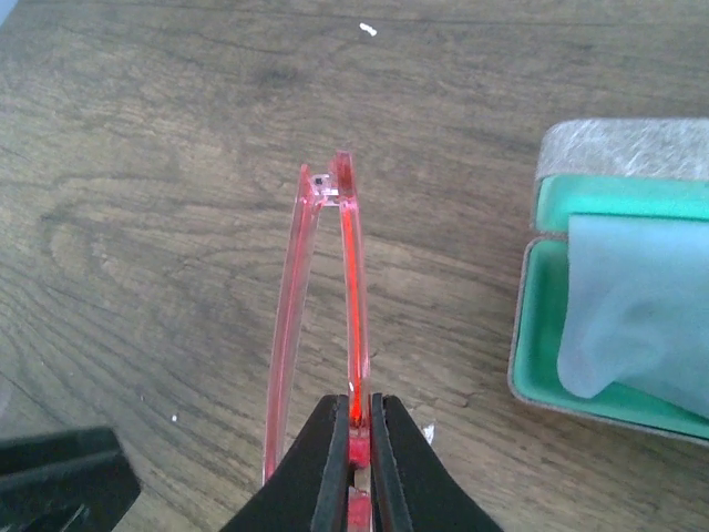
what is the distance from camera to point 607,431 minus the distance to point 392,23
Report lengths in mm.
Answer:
approximately -99 mm
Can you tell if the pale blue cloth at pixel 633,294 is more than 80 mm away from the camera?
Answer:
yes
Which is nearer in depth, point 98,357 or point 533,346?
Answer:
point 533,346
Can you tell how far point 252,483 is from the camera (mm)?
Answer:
approximately 195 mm
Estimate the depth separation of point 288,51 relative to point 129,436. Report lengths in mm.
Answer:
approximately 57 mm
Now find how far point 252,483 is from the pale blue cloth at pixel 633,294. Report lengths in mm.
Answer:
approximately 176 mm
